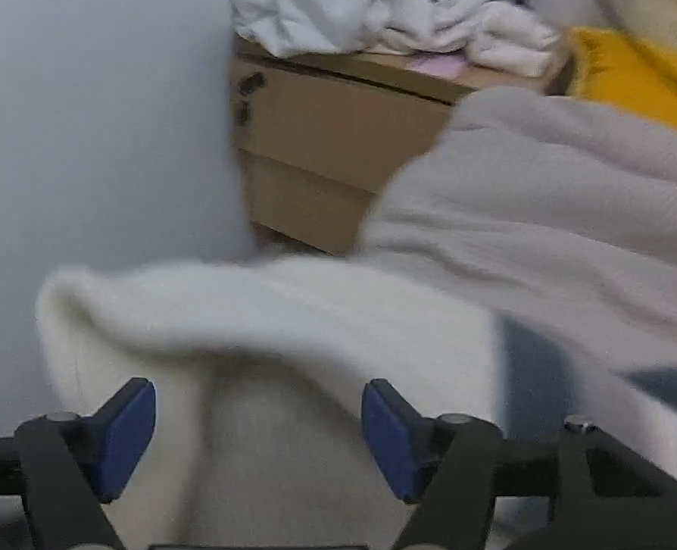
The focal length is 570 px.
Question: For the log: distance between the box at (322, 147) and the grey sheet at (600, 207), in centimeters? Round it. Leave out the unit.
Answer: 44

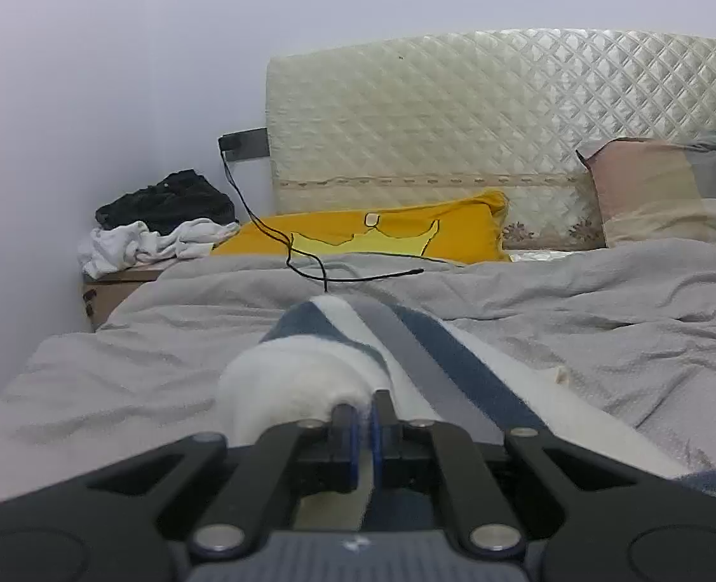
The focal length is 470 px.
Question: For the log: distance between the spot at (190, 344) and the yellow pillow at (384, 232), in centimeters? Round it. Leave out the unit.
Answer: 50

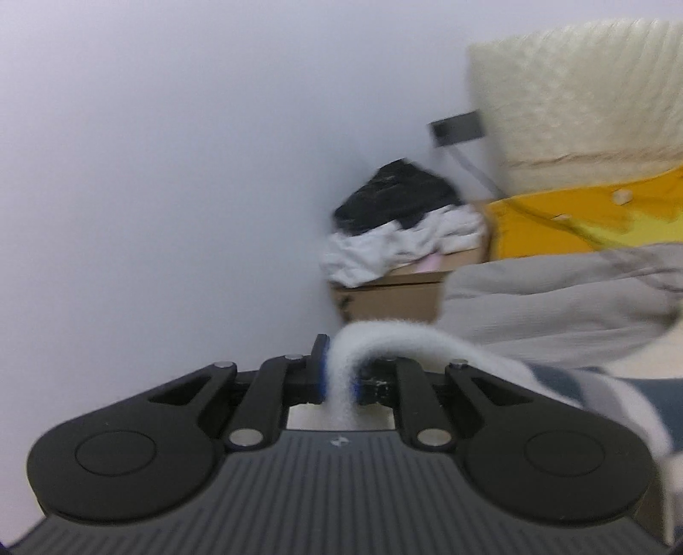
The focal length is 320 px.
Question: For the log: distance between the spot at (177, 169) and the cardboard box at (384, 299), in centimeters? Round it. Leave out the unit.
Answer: 58

